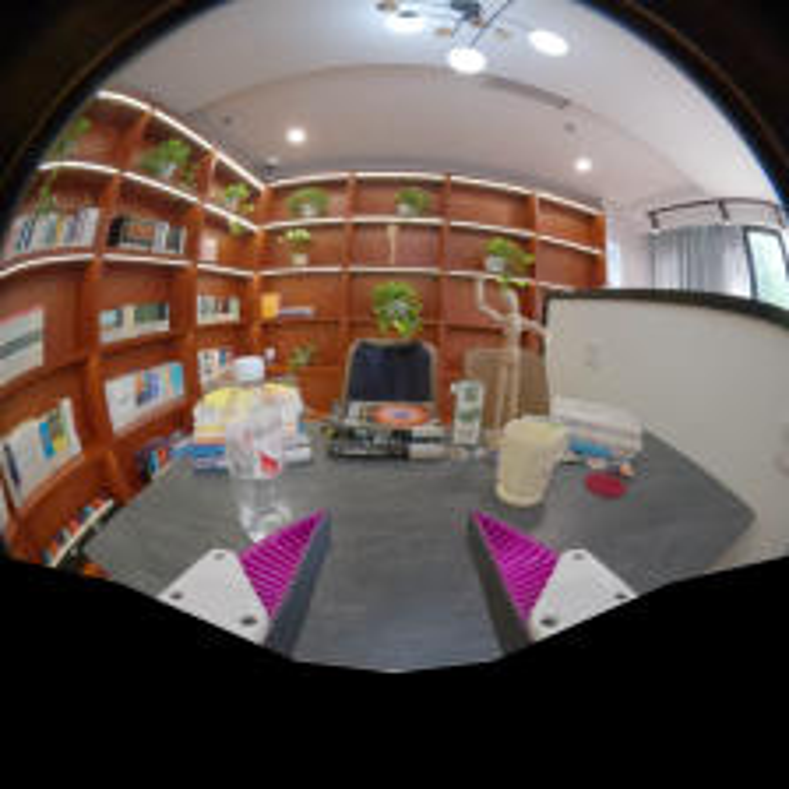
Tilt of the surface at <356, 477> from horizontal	0°
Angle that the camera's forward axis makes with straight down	75°
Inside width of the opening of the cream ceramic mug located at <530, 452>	3.3 inches
